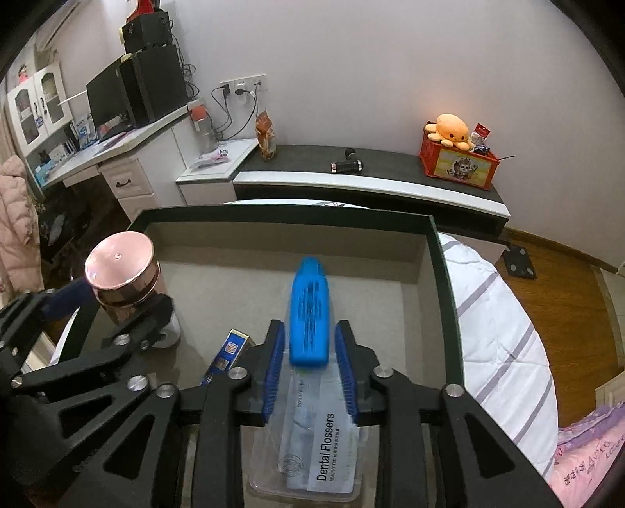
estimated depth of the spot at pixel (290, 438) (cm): 10
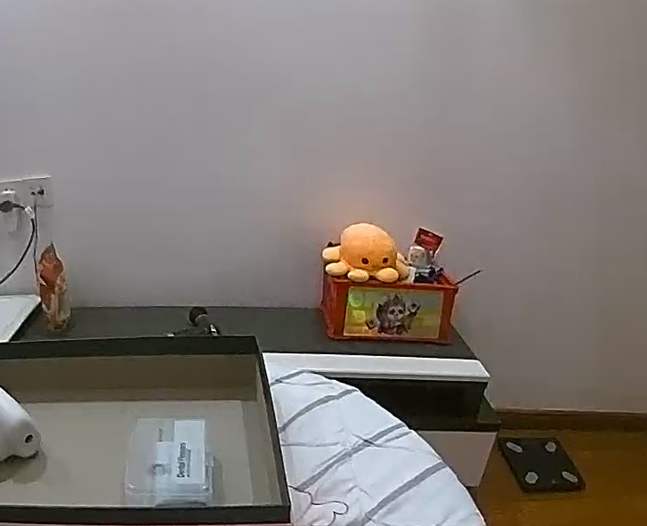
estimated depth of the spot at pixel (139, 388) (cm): 49
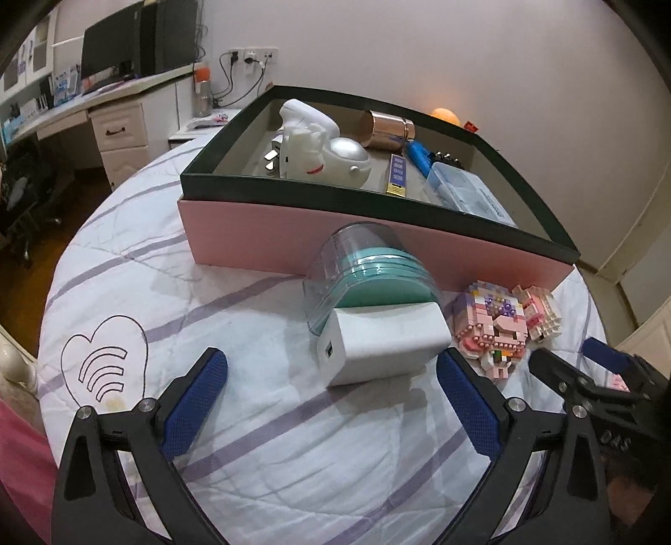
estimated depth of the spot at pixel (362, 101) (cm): 26
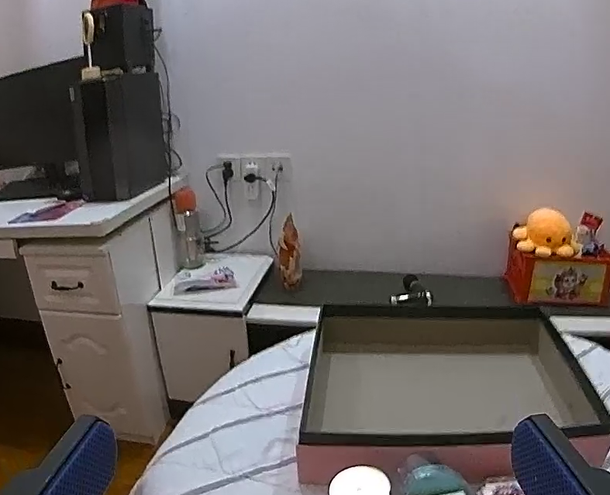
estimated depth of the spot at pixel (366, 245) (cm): 158
